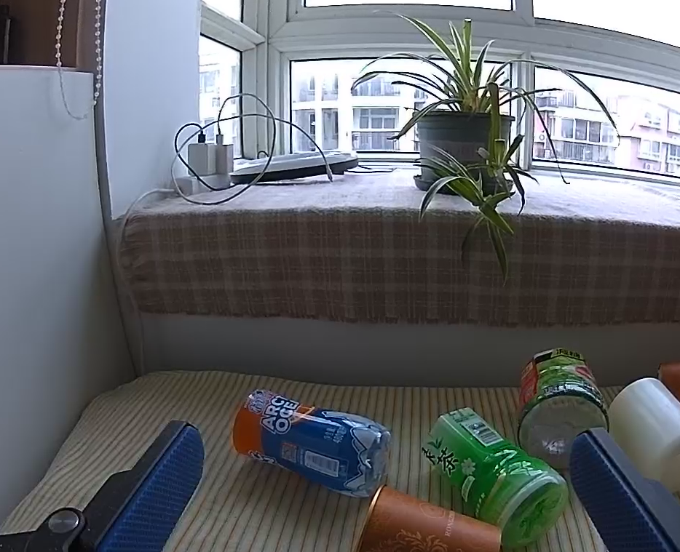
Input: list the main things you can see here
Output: Some bottles, an orange-brown paper cup, a white cylindrical item, a potted plant, chargers with cables, a checked cloth, a striped cover and a window.
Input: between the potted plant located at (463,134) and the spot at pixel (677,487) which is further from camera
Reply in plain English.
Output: Farther: the potted plant located at (463,134)
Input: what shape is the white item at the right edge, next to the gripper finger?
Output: It's roughly cylindrical.
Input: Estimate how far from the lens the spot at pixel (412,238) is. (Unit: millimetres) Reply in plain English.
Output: 494 mm or so.
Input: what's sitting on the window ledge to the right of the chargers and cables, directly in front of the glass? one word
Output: Plant
